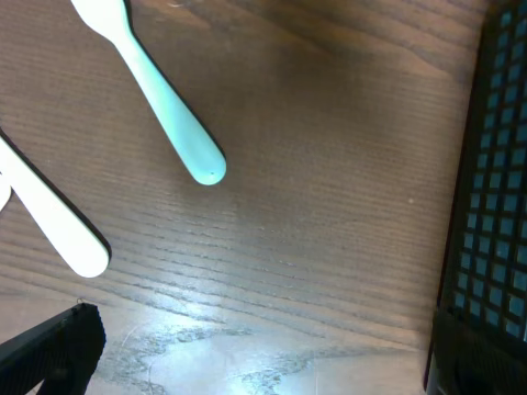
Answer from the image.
Compute the left/right, up/down and forward/back components of the move to the pale blue handle at pixel (193, 144), in the hand frame.
Answer:
I'd say 0.042 m to the left, 0.006 m up and 0.139 m forward.
